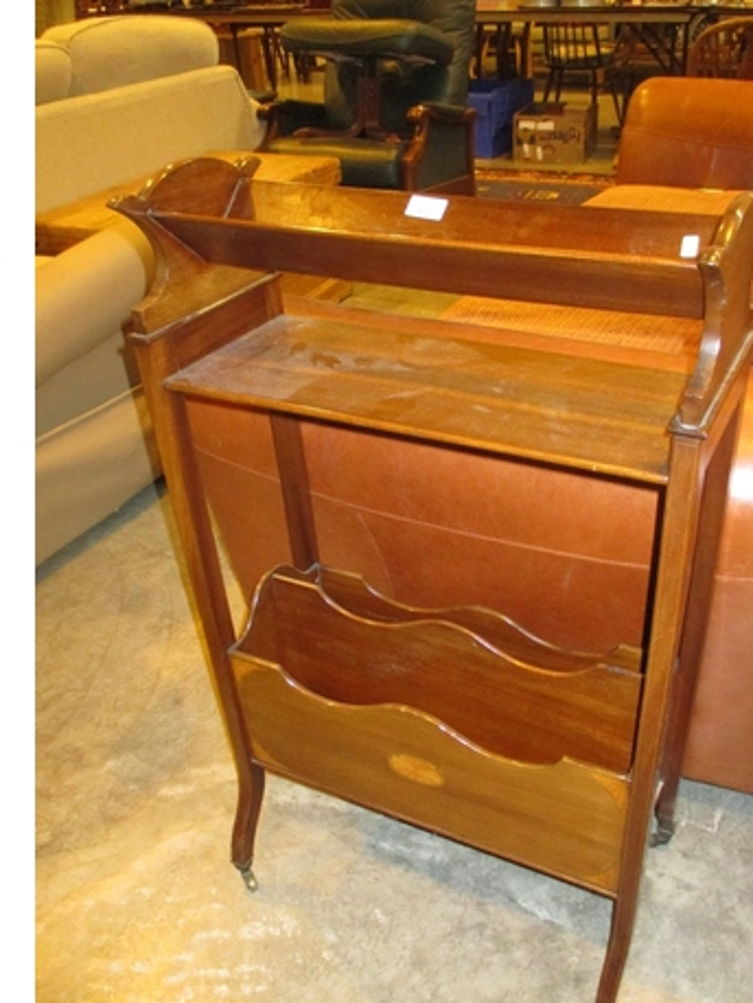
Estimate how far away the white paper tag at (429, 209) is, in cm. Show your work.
Edges: (406, 204), (446, 210)
Physical size ~ 4.3 cm
Size in pixels = sqrt((446 - 406)**2 + (210 - 204)**2) = 40 px
Focal length ~ 870 px
Distance from the camera = focal length * physical size / size in pixels = 870 * 4.3 / 40 = 93.5 cm
